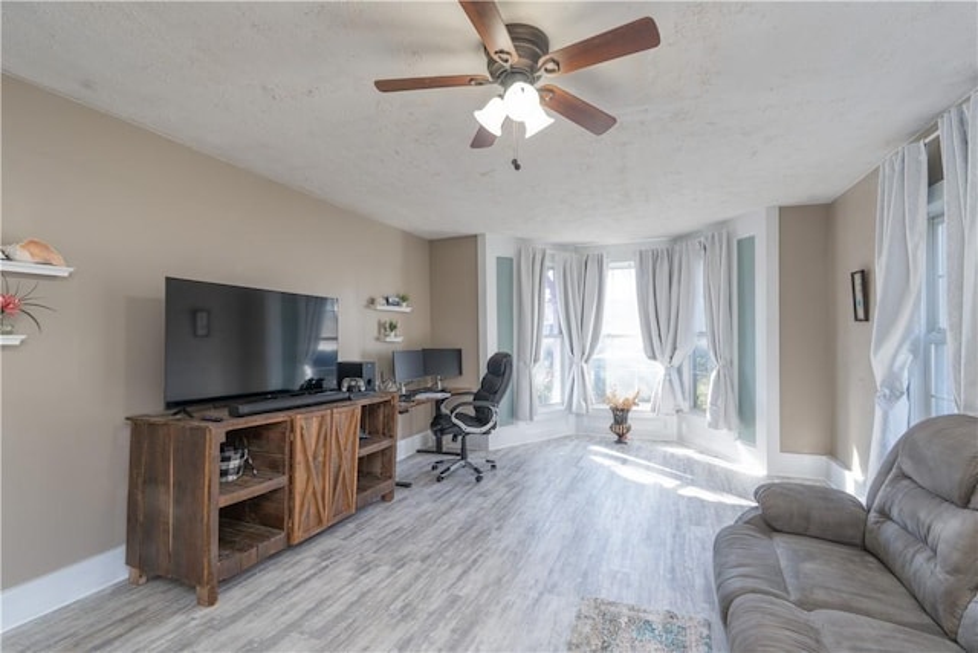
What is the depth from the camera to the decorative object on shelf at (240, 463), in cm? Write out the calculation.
Edges: (234, 439), (234, 481)
Physical span across the view ~ 24.4 cm
Apparent span = 481 - 439 = 42 px
Focal length ~ 440 px
Distance = focal length * physical span / apparent span = 440 * 24.4 / 42 = 255.6 cm
